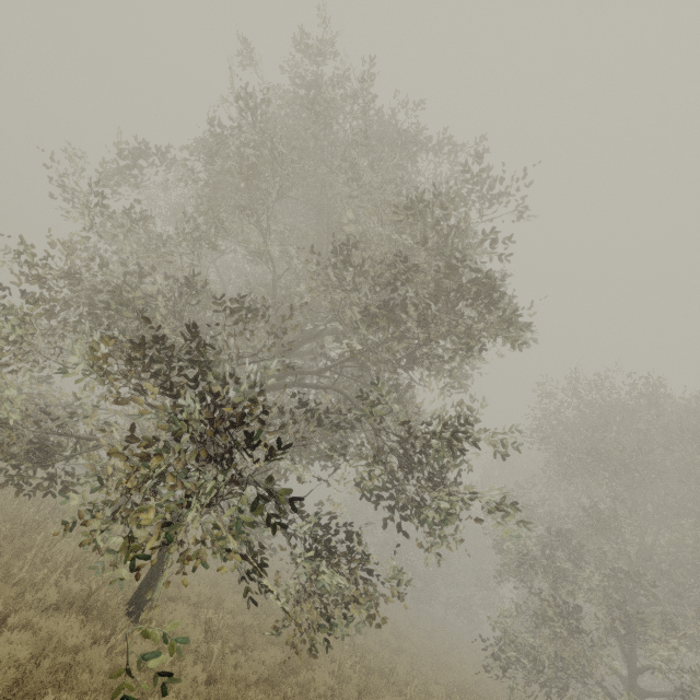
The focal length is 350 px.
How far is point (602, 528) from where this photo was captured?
13.2 metres

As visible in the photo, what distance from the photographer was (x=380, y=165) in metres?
8.77

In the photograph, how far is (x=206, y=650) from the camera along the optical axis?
7.30m

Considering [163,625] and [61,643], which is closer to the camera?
[61,643]

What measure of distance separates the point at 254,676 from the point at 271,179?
11650mm

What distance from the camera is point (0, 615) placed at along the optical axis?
587 centimetres

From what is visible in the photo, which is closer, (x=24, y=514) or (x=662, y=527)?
(x=24, y=514)

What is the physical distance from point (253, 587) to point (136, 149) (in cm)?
1554

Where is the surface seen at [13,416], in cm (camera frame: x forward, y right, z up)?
(643, -617, -121)

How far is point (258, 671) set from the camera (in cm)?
749

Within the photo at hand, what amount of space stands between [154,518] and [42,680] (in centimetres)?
375

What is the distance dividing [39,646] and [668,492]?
67.9 ft

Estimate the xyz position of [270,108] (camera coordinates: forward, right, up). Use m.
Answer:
(8.34, -1.89, 5.74)

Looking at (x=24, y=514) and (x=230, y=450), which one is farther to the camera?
(x=24, y=514)

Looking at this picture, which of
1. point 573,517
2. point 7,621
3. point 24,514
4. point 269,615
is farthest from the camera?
point 573,517

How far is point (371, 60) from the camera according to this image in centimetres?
792

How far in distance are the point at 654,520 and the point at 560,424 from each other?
226 inches

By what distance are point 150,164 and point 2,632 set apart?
1114cm

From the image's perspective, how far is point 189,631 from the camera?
7.39m

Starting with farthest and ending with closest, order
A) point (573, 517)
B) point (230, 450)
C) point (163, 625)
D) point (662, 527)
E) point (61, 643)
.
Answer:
1. point (573, 517)
2. point (662, 527)
3. point (163, 625)
4. point (61, 643)
5. point (230, 450)

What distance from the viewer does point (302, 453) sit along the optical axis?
11305mm

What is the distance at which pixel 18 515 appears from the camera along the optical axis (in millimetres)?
9594

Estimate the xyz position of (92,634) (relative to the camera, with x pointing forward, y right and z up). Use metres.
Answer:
(6.25, -4.60, -5.09)
